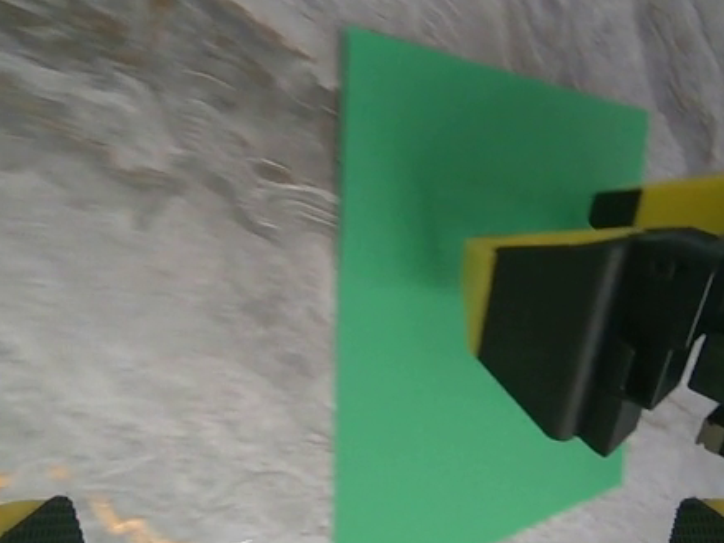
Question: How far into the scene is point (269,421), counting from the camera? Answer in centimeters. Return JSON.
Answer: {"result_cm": 19.1}

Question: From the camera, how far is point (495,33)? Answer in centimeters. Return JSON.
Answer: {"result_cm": 24.6}

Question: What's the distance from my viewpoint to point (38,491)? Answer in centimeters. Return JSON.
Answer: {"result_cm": 15.1}

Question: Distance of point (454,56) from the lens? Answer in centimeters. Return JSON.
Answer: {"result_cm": 23.2}

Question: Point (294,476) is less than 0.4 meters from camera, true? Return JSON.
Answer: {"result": true}

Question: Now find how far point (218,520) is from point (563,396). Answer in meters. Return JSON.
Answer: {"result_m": 0.103}

